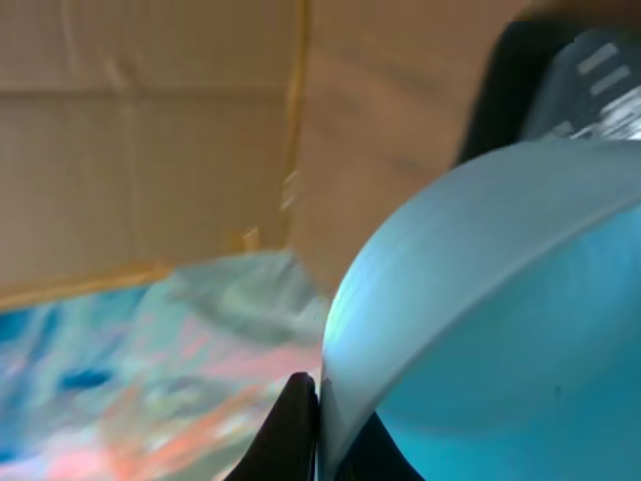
Q1. Let me know the depth of the light-blue cup @ 532,293.
A1. It's 118 mm away.

Q2. Let me know the depth of the point at 604,458.
A2. It's 120 mm away.

Q3. Let me know the depth of the point at 295,119.
A3. It's 494 mm away.

Q4. Let me know the depth of the point at 151,72.
A4. It's 402 mm away.

Q5. Let me know the depth of the point at 578,83.
A5. It's 215 mm away.

Q6. Let me know the depth of the point at 465,103.
A6. It's 285 mm away.

